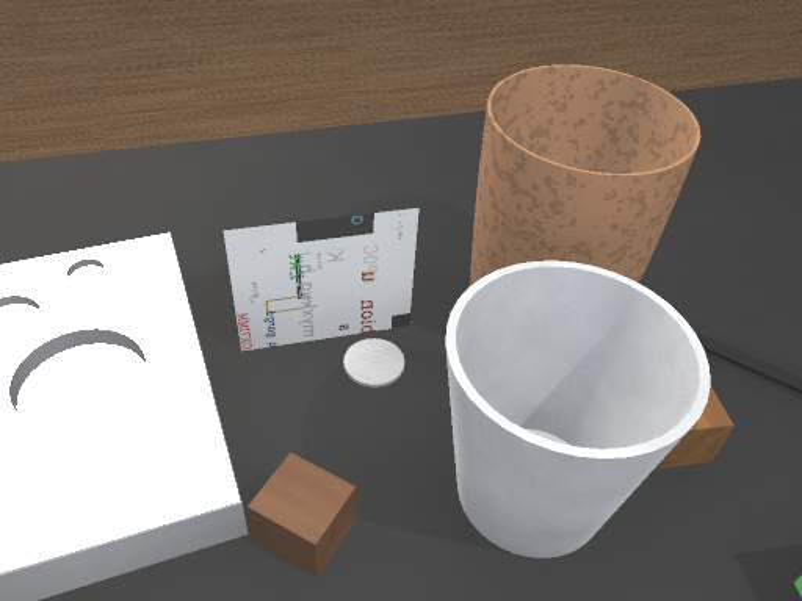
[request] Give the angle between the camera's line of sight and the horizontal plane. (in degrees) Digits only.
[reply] 44
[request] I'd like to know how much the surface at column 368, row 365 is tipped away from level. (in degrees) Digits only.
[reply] 0
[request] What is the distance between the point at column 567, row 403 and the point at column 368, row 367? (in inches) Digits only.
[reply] 3.3
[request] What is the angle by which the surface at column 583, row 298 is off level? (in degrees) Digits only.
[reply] 81
